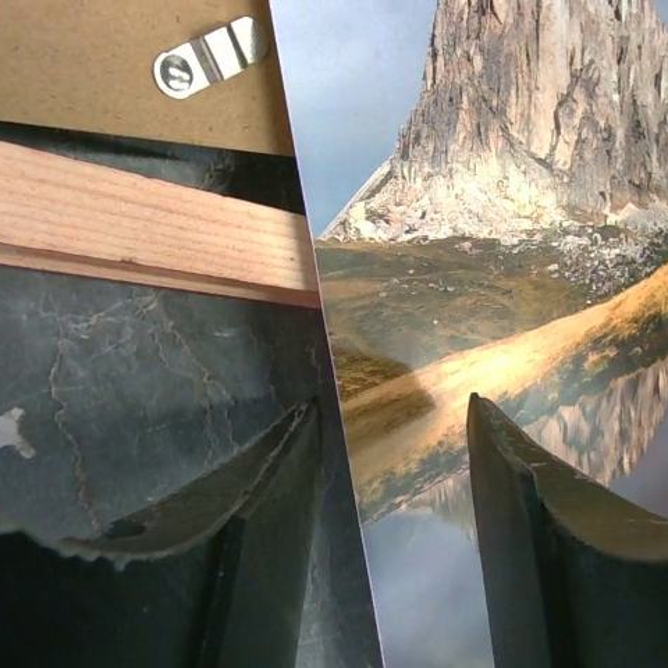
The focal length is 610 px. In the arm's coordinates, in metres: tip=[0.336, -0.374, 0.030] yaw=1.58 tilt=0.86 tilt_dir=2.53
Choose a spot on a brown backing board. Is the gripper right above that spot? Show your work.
Brown backing board: at (21, 61)
Where the gripper would land: (394, 410)
Gap right in the picture ≈ -0.070 m
Gap up in the picture ≈ 0.072 m
Picture right, in the arm's axes = (cos(yaw), sin(yaw)) = (cos(1.58), sin(1.58)) = (-0.009, 1.000)
Picture up, in the arm's axes = (-sin(yaw), cos(yaw)) = (-1.000, -0.009)
Move = gap right × picture right + gap up × picture up = -0.070 × (-0.009, 1.000) + 0.072 × (-1.000, -0.009) = (-0.071, -0.071) m
New position = tip + move = (0.336, -0.374) + (-0.071, -0.071) = (0.265, -0.445) m
Distance to move = √((-0.071)² + (-0.071)²) = 0.100 m
Lined up (within 0.02 m)? 0.100 ≥ 0.02, so no
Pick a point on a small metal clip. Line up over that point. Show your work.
Small metal clip: at (217, 54)
Where the gripper would land: (394, 410)
Gap right in the picture ≈ -0.039 m
Gap up in the picture ≈ 0.077 m
Picture right, in the arm's axes = (cos(yaw), sin(yaw)) = (cos(1.58), sin(1.58)) = (-0.009, 1.000)
Picture up, in the arm's axes = (-sin(yaw), cos(yaw)) = (-1.000, -0.009)
Move = gap right × picture right + gap up × picture up = -0.039 × (-0.009, 1.000) + 0.077 × (-1.000, -0.009) = (-0.077, -0.040) m
New position = tip + move = (0.336, -0.374) + (-0.077, -0.040) = (0.259, -0.414) m
Distance to move = √((-0.077)² + (-0.040)²) = 0.087 m
Lined up before moving (within 0.02 m)? 0.087 ≥ 0.02, so no
